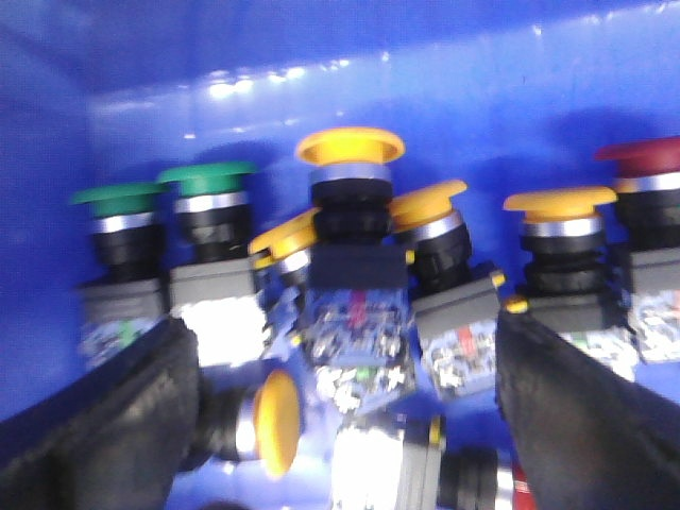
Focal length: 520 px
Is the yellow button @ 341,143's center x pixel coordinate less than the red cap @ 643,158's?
yes

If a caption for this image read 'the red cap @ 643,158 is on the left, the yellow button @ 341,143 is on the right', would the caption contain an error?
yes

